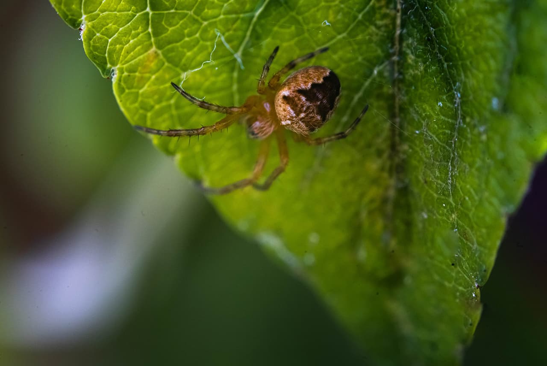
> I want to know how far the brown spider seen at column 267, row 119 is from the camera.
That's 1.8 inches.
